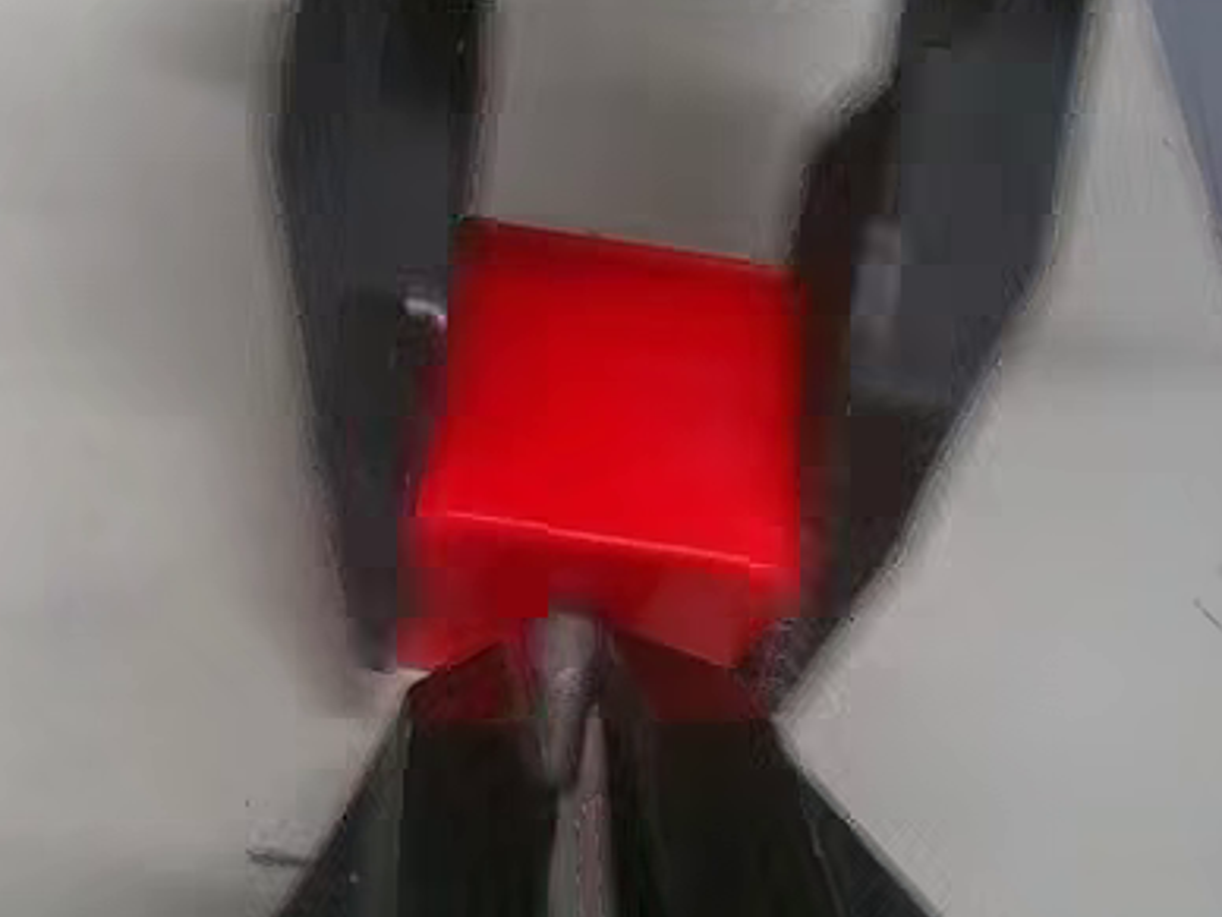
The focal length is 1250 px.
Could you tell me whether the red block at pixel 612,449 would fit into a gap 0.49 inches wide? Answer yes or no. No.
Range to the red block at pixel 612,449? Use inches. Roughly 3.6 inches.
